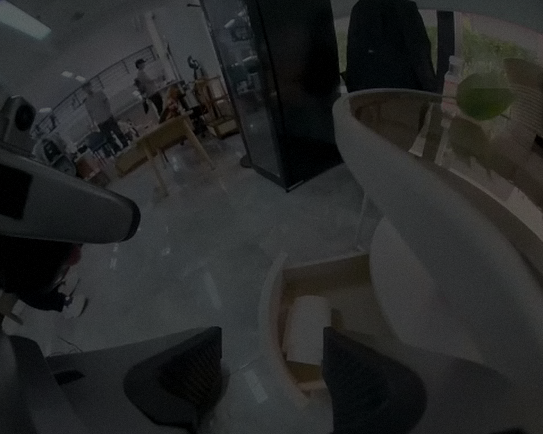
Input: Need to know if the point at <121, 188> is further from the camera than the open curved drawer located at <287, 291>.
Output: yes
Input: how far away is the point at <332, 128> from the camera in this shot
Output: It's roughly 88.5 centimetres from the lens.
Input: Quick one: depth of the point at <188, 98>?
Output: 234.1 centimetres from the camera.
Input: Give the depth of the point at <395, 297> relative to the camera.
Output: Roughly 25.8 centimetres.
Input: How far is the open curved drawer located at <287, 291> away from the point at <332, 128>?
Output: approx 88.6 centimetres
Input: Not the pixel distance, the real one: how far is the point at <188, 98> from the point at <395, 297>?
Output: My estimate is 329.7 centimetres.
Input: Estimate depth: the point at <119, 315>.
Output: Roughly 56.5 centimetres from the viewpoint.
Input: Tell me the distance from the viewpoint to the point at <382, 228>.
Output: I'd estimate 36.3 centimetres.
